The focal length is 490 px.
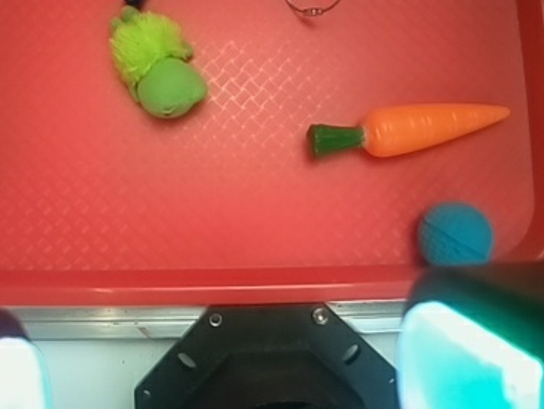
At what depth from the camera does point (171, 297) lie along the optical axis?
0.280 meters

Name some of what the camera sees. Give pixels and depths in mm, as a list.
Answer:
- turtle [157, 65]: 257 mm
- orange carrot toy [431, 130]: 291 mm
- tray [46, 205]: 281 mm

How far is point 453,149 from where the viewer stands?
1.016ft

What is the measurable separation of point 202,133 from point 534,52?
21.8 centimetres

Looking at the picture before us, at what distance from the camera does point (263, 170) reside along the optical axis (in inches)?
11.65

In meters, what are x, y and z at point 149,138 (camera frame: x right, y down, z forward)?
(-0.074, -0.040, 0.288)

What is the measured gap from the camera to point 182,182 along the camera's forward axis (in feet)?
0.953

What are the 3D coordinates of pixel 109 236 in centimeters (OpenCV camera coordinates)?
(-9.6, 2.0, 28.5)

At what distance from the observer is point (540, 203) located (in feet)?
1.028

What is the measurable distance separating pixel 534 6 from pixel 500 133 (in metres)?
0.085

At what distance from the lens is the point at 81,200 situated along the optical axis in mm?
284

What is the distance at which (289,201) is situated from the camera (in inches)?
11.72

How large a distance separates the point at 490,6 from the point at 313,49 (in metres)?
0.122

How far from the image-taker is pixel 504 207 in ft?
1.029

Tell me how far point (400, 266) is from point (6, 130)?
0.830 ft
